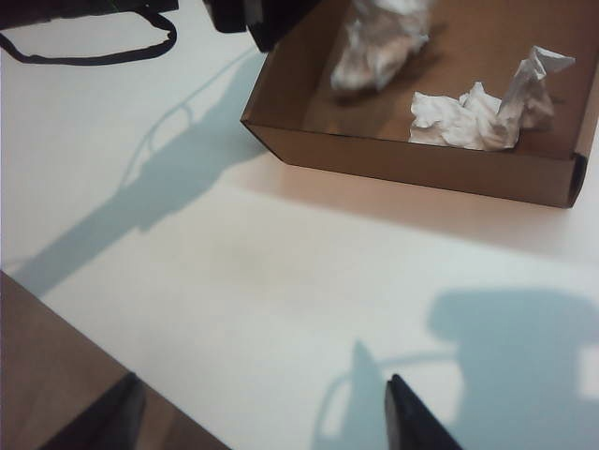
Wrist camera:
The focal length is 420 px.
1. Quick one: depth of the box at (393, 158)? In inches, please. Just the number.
10.3
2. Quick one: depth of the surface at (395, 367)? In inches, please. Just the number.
10.1
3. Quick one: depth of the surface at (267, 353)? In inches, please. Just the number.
11.7
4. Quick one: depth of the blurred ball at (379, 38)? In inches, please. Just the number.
12.1
